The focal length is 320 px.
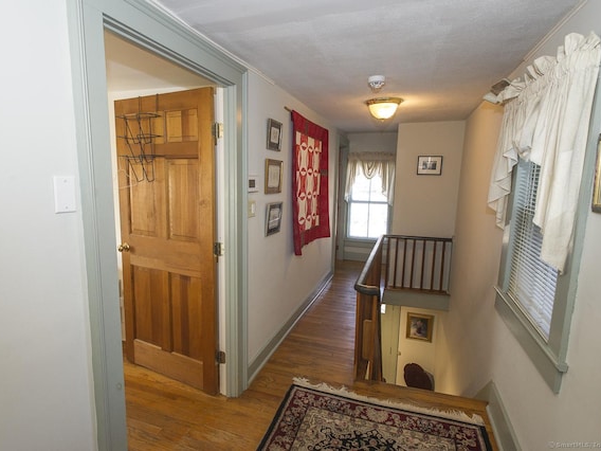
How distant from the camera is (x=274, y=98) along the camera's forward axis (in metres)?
2.67

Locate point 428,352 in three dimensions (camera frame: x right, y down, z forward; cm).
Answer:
(216, 215, 544)

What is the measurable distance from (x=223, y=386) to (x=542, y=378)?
1.95 m

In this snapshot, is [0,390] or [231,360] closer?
[0,390]

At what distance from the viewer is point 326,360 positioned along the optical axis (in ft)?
9.48

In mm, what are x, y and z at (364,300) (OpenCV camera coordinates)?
(504, 591, 2519)

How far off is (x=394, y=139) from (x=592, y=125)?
4.99 meters

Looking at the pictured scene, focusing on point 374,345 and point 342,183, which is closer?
point 374,345

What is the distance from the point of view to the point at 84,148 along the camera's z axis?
111 cm

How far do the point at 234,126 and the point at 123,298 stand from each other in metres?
1.80

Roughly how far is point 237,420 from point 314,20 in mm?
2418

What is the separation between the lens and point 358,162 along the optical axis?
20.3 feet

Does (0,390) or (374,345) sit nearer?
(0,390)

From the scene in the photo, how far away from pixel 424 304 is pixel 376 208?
246 centimetres

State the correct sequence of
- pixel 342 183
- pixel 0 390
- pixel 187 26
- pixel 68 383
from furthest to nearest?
pixel 342 183 → pixel 187 26 → pixel 68 383 → pixel 0 390

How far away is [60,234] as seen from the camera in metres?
1.06

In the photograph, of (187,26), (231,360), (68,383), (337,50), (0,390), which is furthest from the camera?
(231,360)

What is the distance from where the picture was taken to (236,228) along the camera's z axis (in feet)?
7.15

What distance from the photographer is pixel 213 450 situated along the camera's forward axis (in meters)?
1.86

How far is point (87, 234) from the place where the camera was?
1.14 m

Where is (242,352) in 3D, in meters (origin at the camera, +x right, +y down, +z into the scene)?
(-0.43, 0.94, 2.35)

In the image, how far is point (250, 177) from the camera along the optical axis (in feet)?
7.67

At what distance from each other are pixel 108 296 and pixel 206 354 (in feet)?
4.06
